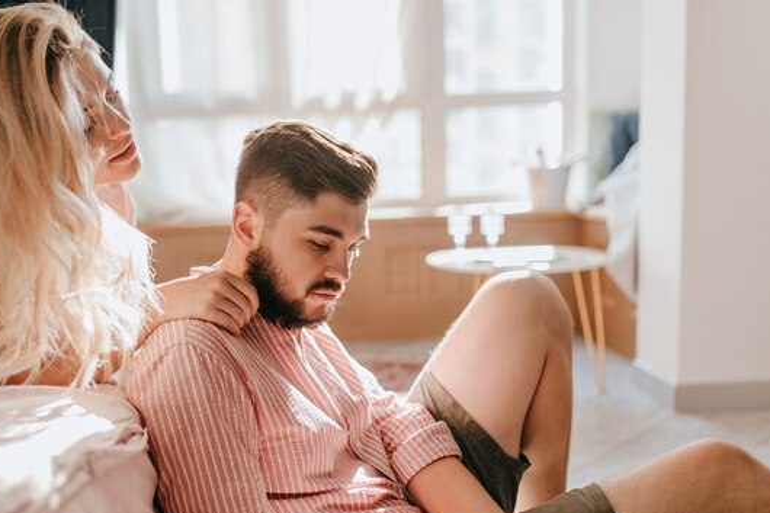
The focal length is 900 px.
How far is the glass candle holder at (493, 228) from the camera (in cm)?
326.6
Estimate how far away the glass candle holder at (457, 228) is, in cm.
327.5
